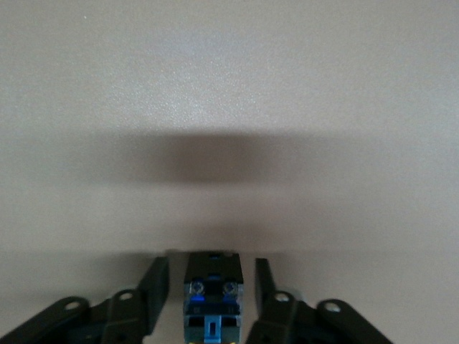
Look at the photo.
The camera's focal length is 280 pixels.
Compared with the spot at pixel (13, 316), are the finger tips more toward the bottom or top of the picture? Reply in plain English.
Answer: The finger tips are nearer the top of the picture than the spot at pixel (13, 316).
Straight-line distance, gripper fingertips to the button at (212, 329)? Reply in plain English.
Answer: Around 3.2 centimetres to the button at (212, 329).
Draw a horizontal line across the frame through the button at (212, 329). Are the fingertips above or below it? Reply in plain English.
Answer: The fingertips appear above the button at (212, 329) in the frame.
